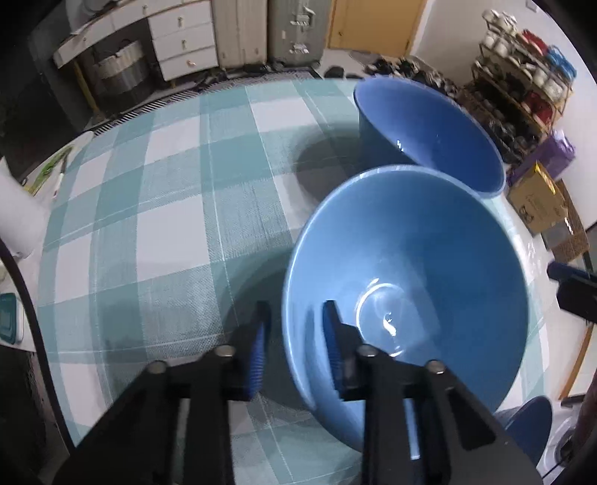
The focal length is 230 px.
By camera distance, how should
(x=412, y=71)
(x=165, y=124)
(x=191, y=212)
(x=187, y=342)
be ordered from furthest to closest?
(x=412, y=71)
(x=165, y=124)
(x=191, y=212)
(x=187, y=342)

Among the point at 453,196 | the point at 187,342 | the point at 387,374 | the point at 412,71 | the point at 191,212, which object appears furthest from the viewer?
the point at 412,71

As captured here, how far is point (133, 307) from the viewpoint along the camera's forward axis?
0.522ft

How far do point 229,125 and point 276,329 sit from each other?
239 millimetres

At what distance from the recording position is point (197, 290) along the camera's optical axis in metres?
0.171

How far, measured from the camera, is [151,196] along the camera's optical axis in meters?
0.202

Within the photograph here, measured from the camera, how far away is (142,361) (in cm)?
14.3

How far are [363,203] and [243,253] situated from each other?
10.7 cm

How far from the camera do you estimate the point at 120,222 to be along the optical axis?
0.188 meters

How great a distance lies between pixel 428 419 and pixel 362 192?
11.0cm

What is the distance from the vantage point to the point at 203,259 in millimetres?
182

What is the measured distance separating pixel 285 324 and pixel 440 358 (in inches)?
5.17

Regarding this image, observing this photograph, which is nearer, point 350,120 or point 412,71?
point 350,120

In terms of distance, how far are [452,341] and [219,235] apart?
0.208m

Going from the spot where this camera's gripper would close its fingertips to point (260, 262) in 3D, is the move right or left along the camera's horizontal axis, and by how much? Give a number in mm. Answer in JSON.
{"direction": "left", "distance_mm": 29}

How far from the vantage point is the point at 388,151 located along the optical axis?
0.142 m

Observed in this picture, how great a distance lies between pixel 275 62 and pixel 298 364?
148.2 cm

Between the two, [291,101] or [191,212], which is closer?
[191,212]

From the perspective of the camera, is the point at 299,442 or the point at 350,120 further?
the point at 350,120

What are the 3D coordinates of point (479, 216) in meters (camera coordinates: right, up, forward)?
(0.126, 0.022, 0.120)

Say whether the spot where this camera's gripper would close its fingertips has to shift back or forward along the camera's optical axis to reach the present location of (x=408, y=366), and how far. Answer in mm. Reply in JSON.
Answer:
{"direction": "back", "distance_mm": 61}

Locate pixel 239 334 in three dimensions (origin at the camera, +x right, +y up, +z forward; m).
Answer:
(-0.024, -0.037, 0.091)

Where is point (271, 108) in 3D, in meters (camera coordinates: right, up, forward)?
(-0.034, 0.187, 0.265)

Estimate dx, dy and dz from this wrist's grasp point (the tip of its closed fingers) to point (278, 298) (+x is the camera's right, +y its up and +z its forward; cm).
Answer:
(-1.4, -0.4, 4.4)

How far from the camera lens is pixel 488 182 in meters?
0.150

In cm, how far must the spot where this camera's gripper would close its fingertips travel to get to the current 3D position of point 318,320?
1.5

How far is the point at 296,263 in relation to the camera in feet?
0.311
